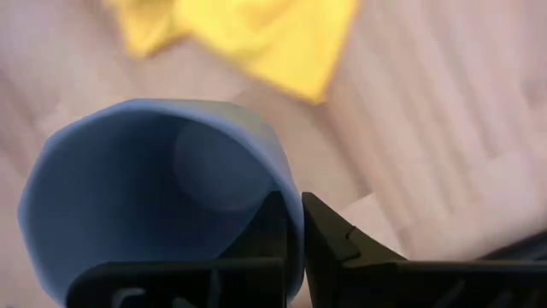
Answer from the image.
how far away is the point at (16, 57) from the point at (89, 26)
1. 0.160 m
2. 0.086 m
2
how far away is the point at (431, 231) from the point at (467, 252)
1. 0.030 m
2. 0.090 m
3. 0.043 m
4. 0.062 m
3
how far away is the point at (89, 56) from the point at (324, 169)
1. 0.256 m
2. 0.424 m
1
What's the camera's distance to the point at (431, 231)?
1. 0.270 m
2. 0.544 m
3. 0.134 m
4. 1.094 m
1
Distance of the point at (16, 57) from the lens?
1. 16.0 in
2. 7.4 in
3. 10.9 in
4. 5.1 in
3
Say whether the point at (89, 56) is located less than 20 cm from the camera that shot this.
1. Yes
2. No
2
